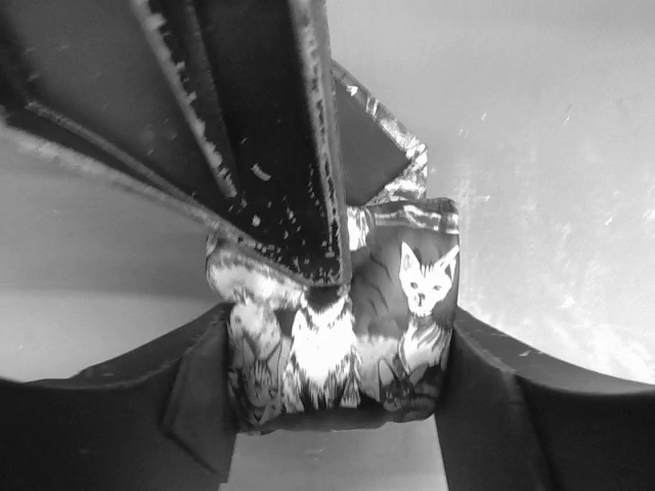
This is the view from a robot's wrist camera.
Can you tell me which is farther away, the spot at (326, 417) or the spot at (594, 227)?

the spot at (594, 227)

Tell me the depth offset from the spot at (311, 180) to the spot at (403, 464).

~64 millimeters

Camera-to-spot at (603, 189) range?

~166 millimeters

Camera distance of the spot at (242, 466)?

~146 millimeters

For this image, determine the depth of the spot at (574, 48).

~174 millimeters

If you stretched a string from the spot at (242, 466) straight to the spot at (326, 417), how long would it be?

~65 millimeters

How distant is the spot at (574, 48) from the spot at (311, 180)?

~160 millimeters

